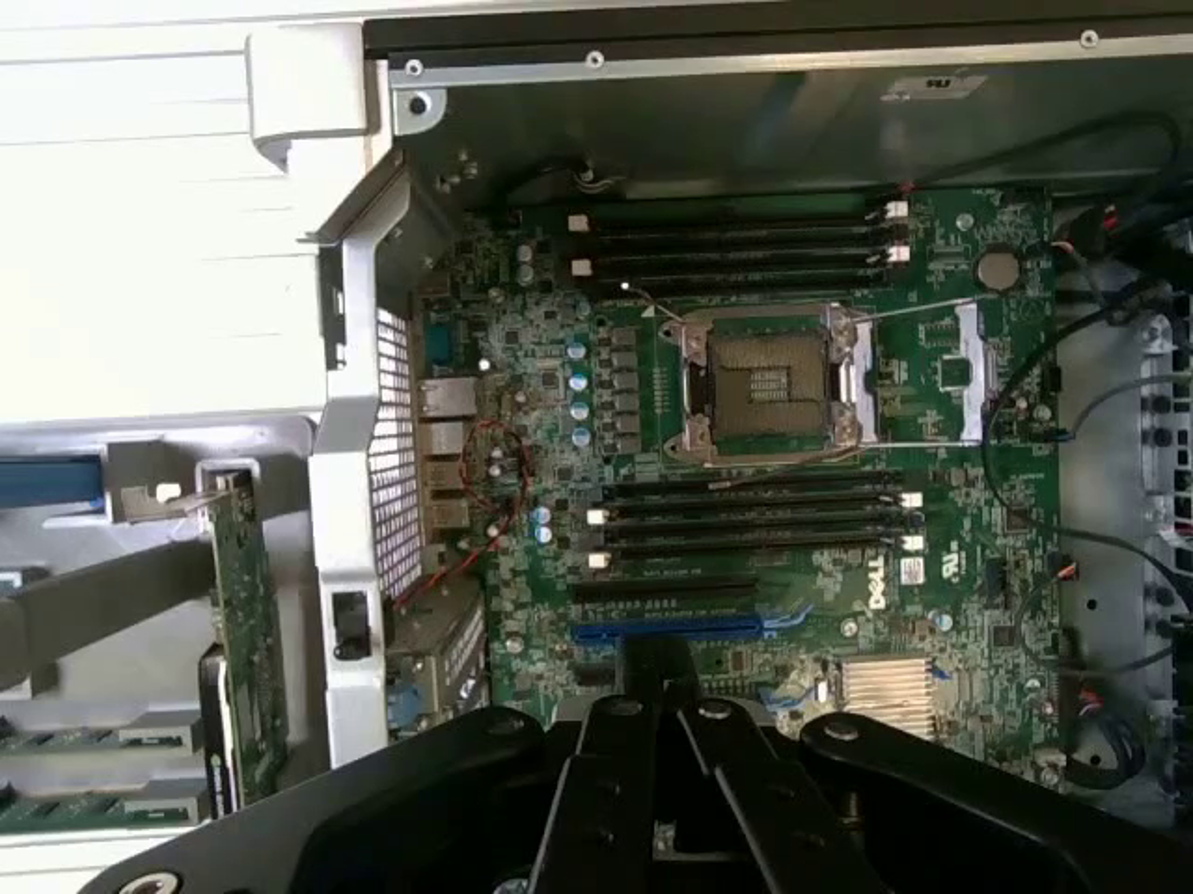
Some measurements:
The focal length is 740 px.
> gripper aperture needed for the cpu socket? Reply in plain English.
Probably around 8.8 cm.
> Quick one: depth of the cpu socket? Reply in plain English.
Roughly 35.5 cm from the viewpoint.
